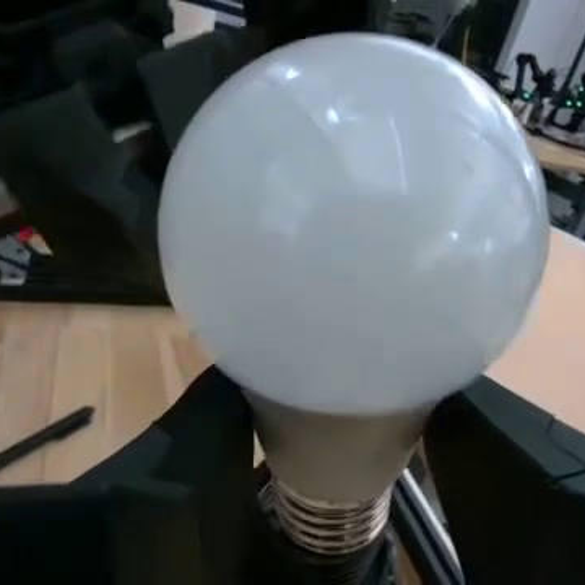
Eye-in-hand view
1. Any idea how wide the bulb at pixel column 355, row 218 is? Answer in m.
roughly 0.053 meters
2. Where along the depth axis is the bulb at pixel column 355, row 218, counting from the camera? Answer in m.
roughly 0.067 meters
